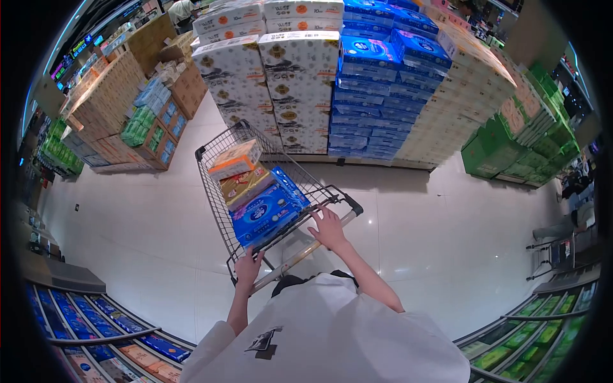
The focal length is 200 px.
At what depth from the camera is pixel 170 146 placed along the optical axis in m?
1.748

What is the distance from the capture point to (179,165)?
1814 millimetres

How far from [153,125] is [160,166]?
1.547 ft

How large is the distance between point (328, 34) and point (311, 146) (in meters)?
0.943

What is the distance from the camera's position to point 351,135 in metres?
1.261

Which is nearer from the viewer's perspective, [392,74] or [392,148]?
[392,74]

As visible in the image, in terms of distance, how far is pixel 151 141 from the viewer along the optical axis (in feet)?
4.687

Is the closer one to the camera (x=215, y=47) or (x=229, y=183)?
(x=215, y=47)

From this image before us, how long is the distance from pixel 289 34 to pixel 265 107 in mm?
514

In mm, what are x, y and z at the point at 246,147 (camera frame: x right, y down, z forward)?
(-343, -256, 984)

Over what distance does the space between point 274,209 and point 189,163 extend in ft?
5.433

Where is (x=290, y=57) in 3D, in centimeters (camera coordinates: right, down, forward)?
(-9.3, -62.7, 72.9)

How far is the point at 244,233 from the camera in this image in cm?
74.4

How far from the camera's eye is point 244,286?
1.732 ft

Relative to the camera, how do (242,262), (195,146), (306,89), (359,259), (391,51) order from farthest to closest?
(195,146), (306,89), (391,51), (242,262), (359,259)

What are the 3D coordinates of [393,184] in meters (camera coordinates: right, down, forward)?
(0.773, -0.098, 1.721)

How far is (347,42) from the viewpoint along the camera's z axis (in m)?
0.703

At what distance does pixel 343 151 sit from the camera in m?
1.472

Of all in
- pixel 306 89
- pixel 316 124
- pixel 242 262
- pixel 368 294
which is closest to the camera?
pixel 368 294

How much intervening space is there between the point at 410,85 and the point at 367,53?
28.3 centimetres

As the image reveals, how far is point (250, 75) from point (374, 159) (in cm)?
110.6

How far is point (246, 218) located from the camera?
0.810 m

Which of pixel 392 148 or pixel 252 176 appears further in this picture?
pixel 392 148
